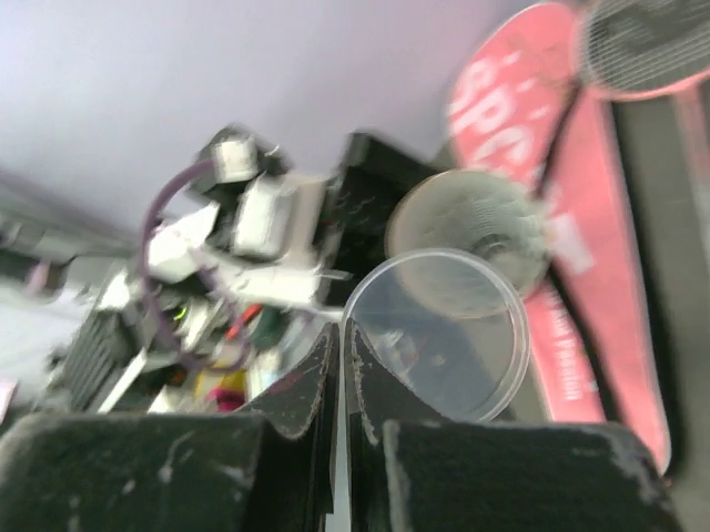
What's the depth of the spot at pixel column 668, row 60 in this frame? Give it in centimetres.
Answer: Approx. 47.9 centimeters
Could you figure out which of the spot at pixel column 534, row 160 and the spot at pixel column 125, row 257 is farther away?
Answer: The spot at pixel column 125, row 257
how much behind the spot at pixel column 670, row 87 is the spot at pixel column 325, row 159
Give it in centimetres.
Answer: Approx. 34.9 centimeters
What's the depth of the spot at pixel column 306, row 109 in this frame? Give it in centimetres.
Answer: Approx. 74.9 centimeters
